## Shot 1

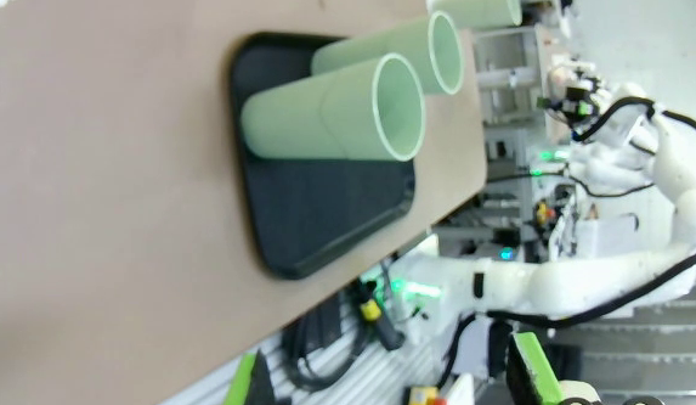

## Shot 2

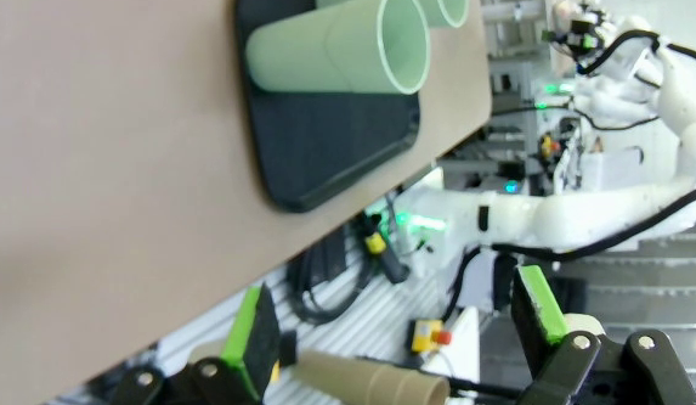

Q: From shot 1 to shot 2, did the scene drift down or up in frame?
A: Up.
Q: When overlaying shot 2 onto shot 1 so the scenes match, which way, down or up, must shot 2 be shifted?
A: Down.
